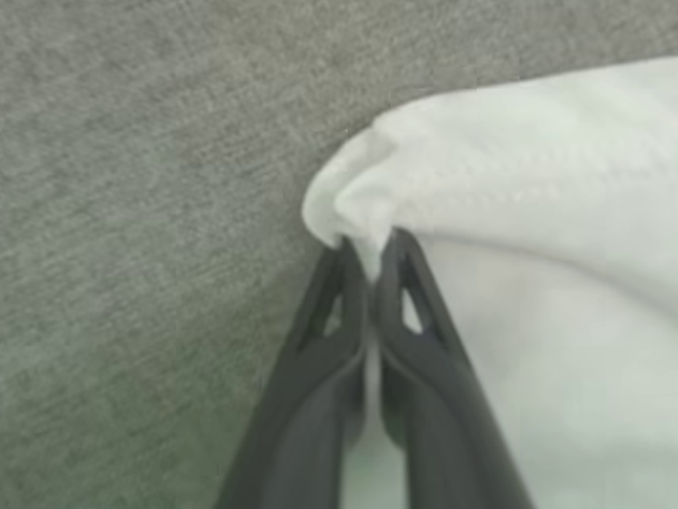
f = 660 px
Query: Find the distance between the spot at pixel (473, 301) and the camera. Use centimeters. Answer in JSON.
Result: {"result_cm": 9.8}
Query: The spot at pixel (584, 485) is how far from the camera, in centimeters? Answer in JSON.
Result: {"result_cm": 10.1}
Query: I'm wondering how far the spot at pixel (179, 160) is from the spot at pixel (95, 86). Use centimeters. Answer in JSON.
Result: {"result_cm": 1.5}
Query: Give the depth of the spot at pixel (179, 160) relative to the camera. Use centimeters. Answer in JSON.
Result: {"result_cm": 9.2}
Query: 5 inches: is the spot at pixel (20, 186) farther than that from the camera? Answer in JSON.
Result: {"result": false}
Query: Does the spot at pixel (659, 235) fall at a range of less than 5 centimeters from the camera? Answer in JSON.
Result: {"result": false}
